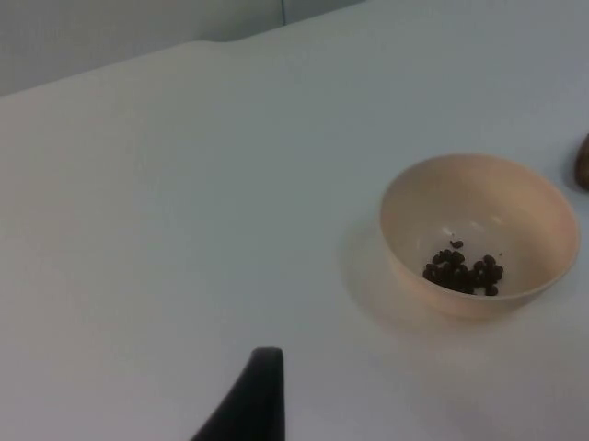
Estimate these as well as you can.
1. I'd like to know the distance between the spot at (98, 393) and the bowl seen at (479, 234). (in centimeters) Digits only.
33.8
2. Give me the depth of the spot at (416, 104). (in centimeters) Digits only.
63.1
3. I'd like to know the distance between the spot at (302, 370) and the spot at (188, 48). (in centimeters) Digits only.
47.8
4. In this picture, how far from the camera is the bowl seen at (479, 234) in centimeters? Digits only.
49.8
5. Between the spot at (188, 48) and the spot at (76, 227), which is at greater depth?
spot at (188, 48)
6. I need to know which of the spot at (98, 393) and the spot at (296, 237) is farther from the camera.
spot at (296, 237)
7. camera to the spot at (322, 197) distance pls
(in centimeters) Digits only.
54.7
